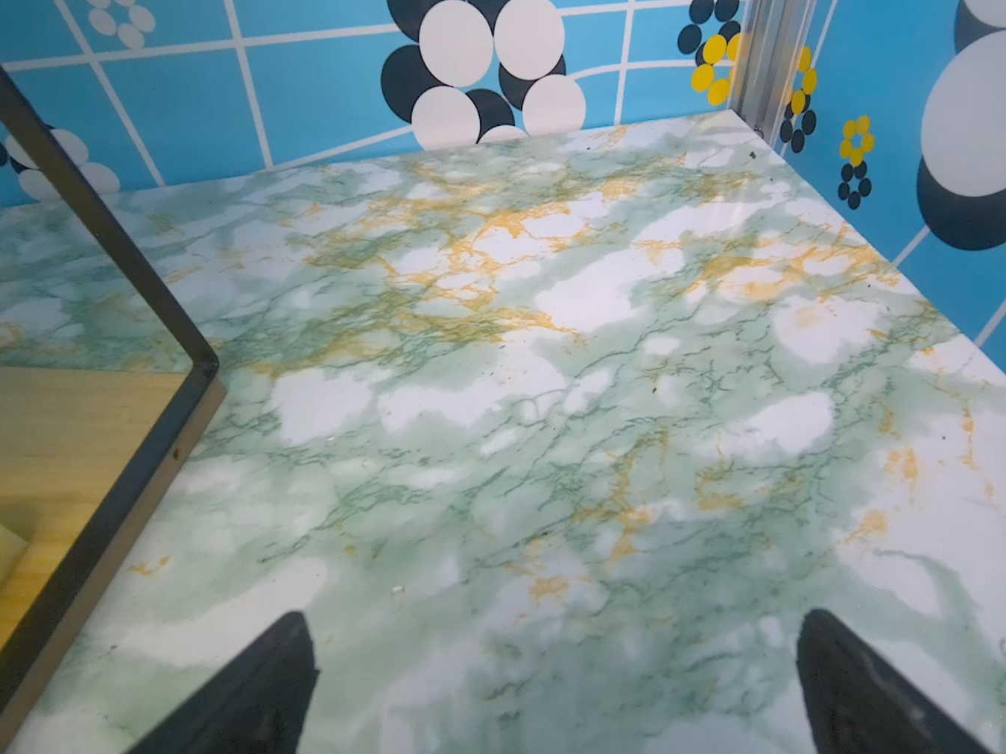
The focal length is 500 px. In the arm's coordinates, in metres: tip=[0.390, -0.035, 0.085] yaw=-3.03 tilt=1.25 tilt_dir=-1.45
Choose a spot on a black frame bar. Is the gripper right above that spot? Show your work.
Black frame bar: pixel (163, 303)
Where the gripper would land: (555, 724)
Gap right in the picture ≈ -0.157 m
Gap up in the picture ≈ 0.126 m
Picture right, in the arm's axes = (cos(yaw), sin(yaw)) = (cos(-3.03), sin(-3.03)) = (-0.994, -0.111)
Picture up, in the arm's axes = (-sin(yaw), cos(yaw)) = (0.111, -0.994)
Move = gap right × picture right + gap up × picture up = -0.157 × (-0.994, -0.111) + 0.126 × (0.111, -0.994) = (0.170, -0.108) m
Goal = tip + move = (0.390, -0.035) + (0.170, -0.108) = (0.560, -0.143) m
Distance to move = √(0.170² + (-0.108)²) = 0.201 m
Lined up (within 0.02 m)? 0.201 ≥ 0.02, so no
